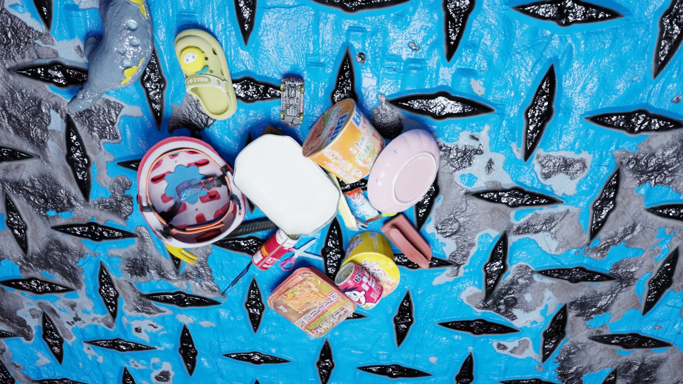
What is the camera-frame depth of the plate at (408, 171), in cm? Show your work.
Opposite edges: (432, 135), (374, 207)
True size across the line of sight ≈ 19.0 cm
Apparent size = √((432 - 374)² + (207 - 135)²) = 92 px
Focal length ≈ 490 px
Distance from the camera = focal length × true size / apparent size = 490 × 19.0 / 92 = 101.2 cm
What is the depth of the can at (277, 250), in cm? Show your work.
Opposite edges: (260, 269), (296, 234)
True size across the line of sight ≈ 12.0 cm
Apparent size = √((296 - 260)² + (269 - 234)²) = 50 px
Distance from the camera = focal length × true size / apparent size = 490 × 12.0 / 50 = 117.6 cm
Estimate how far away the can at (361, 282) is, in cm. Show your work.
Opposite edges: (340, 269), (378, 301)
True size across the line of sight ≈ 11.1 cm
Apparent size = √((378 - 340)² + (301 - 269)²) = 50 px
Distance from the camera = focal length × true size / apparent size = 490 × 11.1 / 50 = 108.8 cm
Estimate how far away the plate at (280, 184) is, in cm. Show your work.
Opposite edges: (247, 144), (327, 223)
True size across the line of sight ≈ 24.4 cm
Apparent size = √((327 - 247)² + (223 - 144)²) = 112 px
Distance from the camera = focal length × true size / apparent size = 490 × 24.4 / 112 = 106.8 cm
